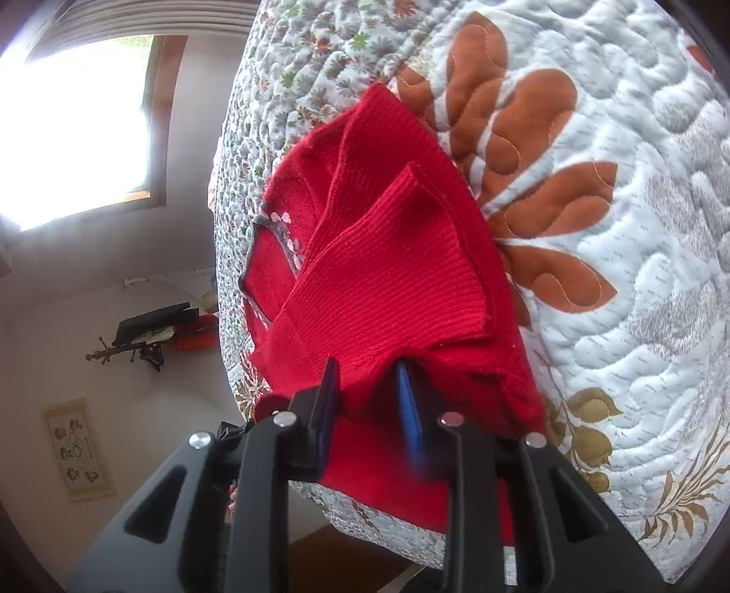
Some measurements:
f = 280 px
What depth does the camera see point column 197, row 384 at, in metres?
2.081 metres.
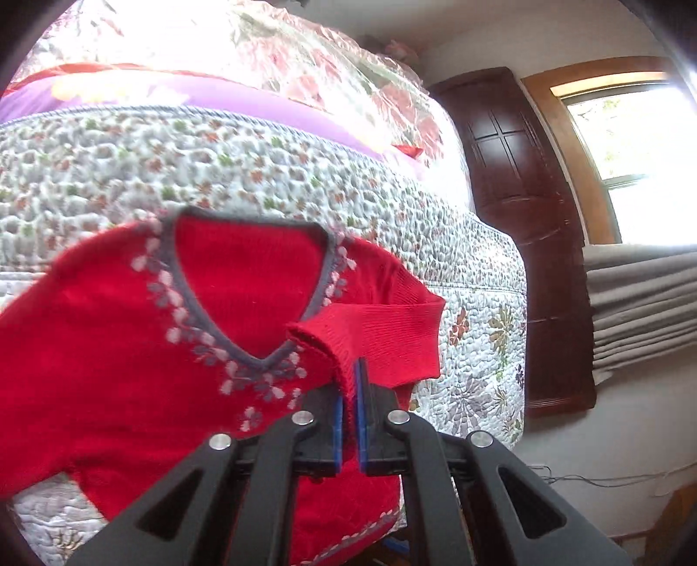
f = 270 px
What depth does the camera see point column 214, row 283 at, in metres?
0.202 metres.
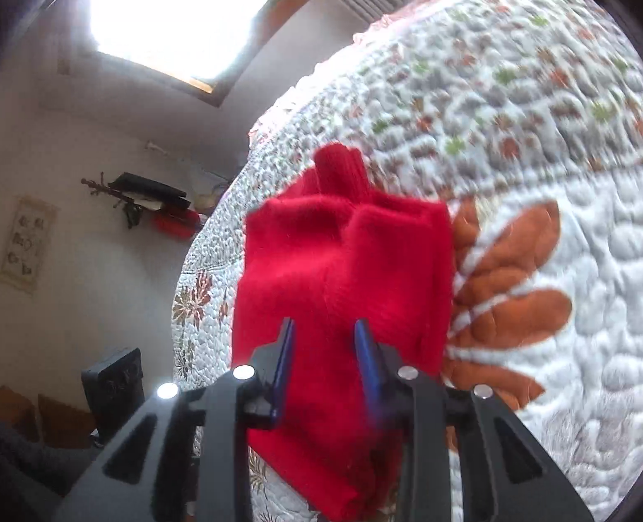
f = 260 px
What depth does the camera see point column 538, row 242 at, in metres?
0.096 metres.
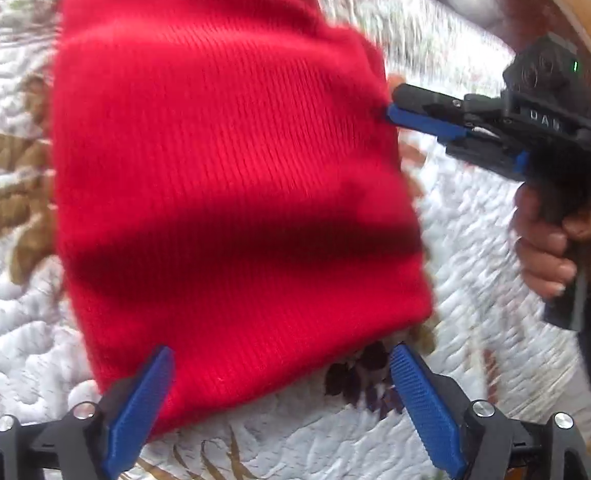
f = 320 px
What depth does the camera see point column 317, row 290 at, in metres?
0.148 metres.
